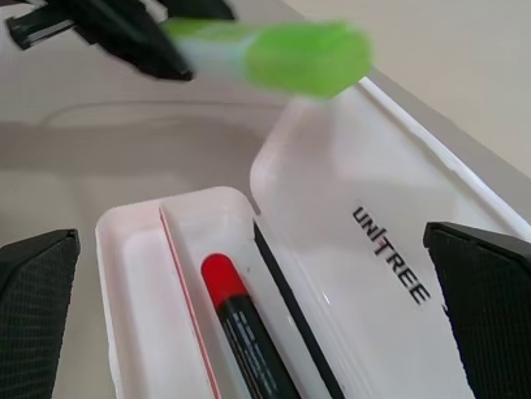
> Do you know how wide the green marker @ x=279, y=54 is? Reply in plain English.
21 millimeters, roughly.
> How do the green marker @ x=279, y=54 and the red marker @ x=266, y=384 compare, which is closer to the camera? Reply in plain English.
It's the green marker.
> If I drew a straight line from the red marker @ x=266, y=384 to the green marker @ x=279, y=54, how long would it be? Reply in plain English.
It comes to 124 millimeters.
